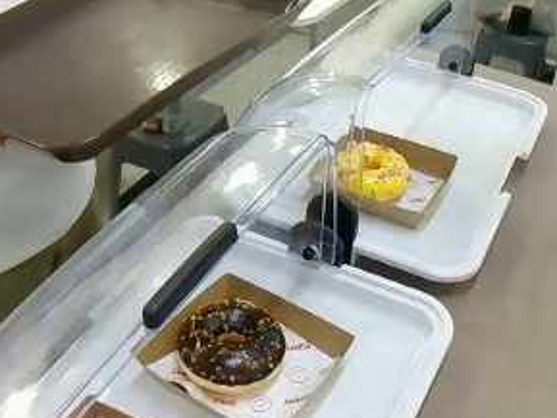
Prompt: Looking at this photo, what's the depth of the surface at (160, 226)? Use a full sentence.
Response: The z-distance from the camera to the surface at (160, 226) is 466 millimetres.

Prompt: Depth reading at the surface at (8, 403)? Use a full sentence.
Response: Measured from the camera, the surface at (8, 403) is 364 millimetres away.

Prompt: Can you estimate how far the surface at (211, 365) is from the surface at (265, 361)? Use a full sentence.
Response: Taking depth into account, the surface at (265, 361) and the surface at (211, 365) are 46 millimetres apart.

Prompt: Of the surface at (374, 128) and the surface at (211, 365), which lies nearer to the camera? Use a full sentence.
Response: Looking at the surface at (374, 128) and the surface at (211, 365), what sits nearer the lens is the surface at (211, 365).

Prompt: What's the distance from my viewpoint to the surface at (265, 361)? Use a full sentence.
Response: From the lens, the surface at (265, 361) is about 573 millimetres away.

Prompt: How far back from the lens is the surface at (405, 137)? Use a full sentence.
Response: From the viewpoint of this photo, the surface at (405, 137) is 892 millimetres away.

